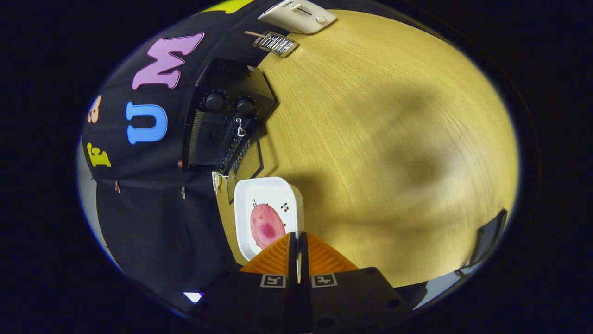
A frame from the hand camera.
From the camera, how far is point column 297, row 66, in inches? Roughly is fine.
11 inches.
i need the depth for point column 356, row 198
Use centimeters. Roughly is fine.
19 centimeters.
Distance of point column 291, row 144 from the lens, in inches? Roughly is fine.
11 inches.
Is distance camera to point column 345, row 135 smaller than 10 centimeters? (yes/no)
No.
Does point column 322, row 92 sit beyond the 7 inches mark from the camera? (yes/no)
Yes.
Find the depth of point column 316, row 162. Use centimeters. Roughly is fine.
24 centimeters.
